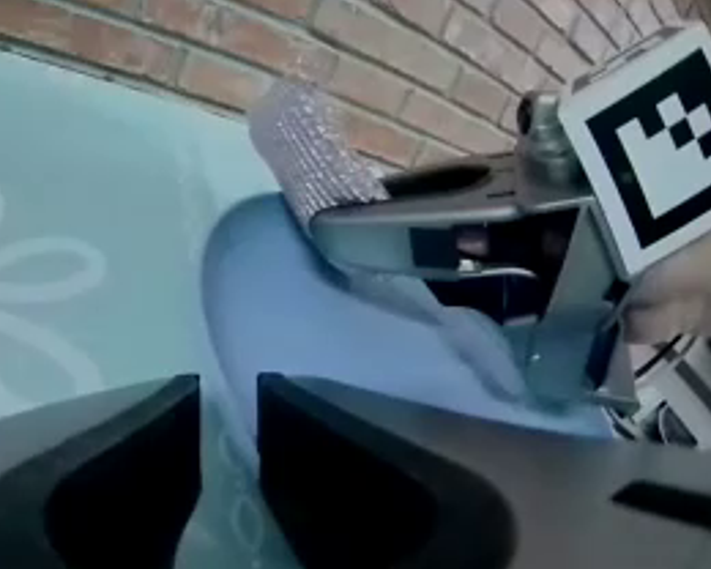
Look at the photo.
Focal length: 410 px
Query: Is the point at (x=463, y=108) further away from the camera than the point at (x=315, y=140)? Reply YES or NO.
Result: YES
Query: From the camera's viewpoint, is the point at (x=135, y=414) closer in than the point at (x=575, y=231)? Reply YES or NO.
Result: YES
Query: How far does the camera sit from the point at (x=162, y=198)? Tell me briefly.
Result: That's 23.3 centimeters.
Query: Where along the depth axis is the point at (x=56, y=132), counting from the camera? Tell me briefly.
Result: 21.5 centimeters from the camera.
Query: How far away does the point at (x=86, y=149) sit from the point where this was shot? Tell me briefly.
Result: Somewhere near 22.2 centimeters.
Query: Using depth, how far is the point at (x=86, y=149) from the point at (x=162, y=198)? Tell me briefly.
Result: The distance is about 6.8 centimeters.
